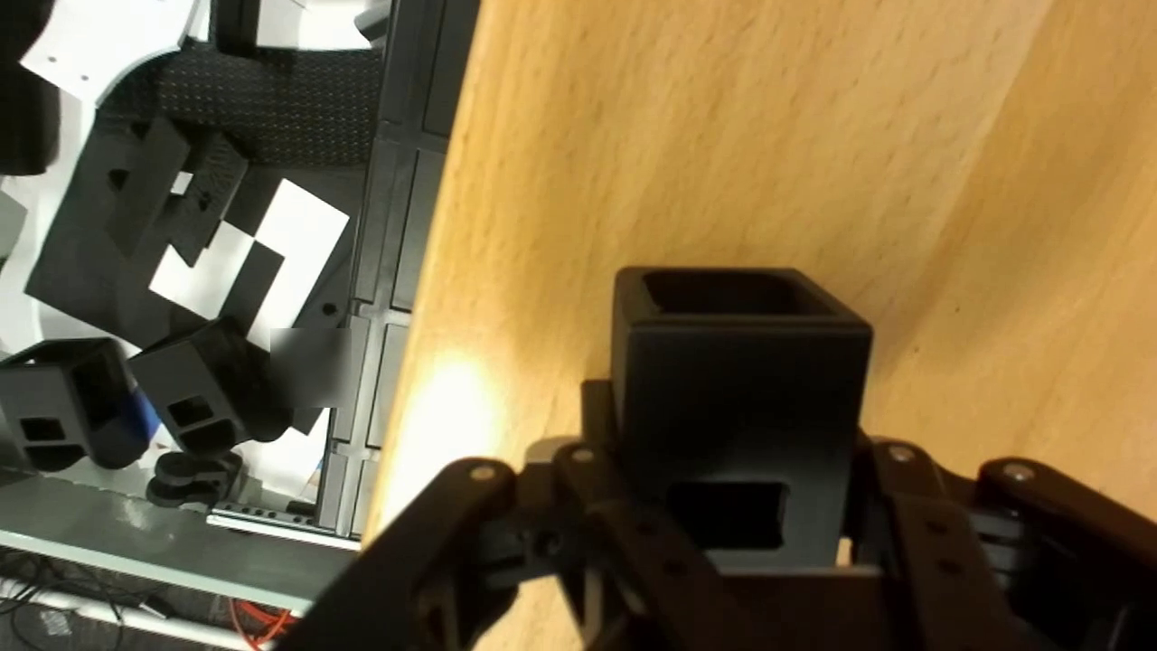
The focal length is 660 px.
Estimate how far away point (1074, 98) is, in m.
0.148
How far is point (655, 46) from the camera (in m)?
0.144
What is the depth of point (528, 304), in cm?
16.2
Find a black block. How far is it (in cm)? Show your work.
Pixel: (66, 396)
Edges: (47, 342), (85, 455)
Apparent span = sqrt((85 - 47)**2 + (455 - 342)**2) = 119 px
Real span ~ 7.3 cm
Depth = focal length * real span / apparent span = 660 * 7.3 / 119 = 40.5 cm
